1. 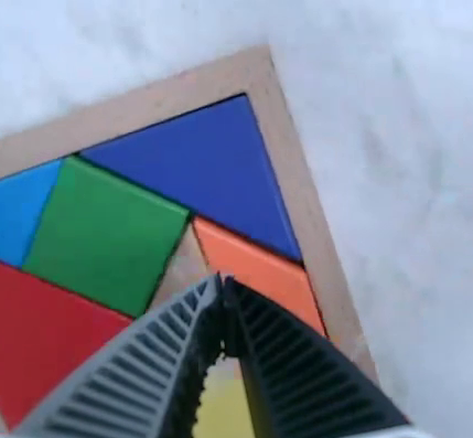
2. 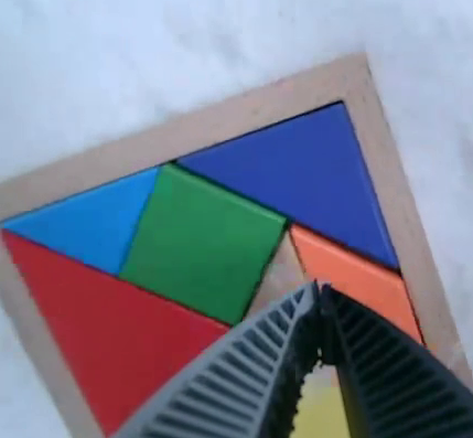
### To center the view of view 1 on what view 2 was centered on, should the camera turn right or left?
left

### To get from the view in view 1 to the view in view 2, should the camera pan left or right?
left

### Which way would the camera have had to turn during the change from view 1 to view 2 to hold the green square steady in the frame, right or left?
right

